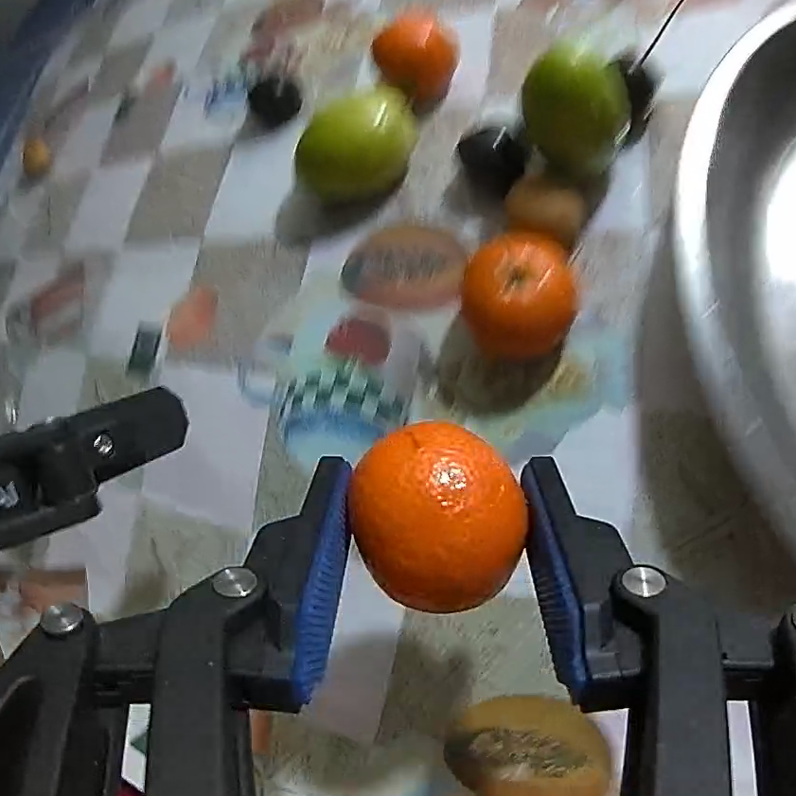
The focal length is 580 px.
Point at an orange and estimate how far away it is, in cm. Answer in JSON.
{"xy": [435, 501], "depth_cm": 10.1}
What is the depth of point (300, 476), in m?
0.204
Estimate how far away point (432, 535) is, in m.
0.098
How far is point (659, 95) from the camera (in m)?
0.203
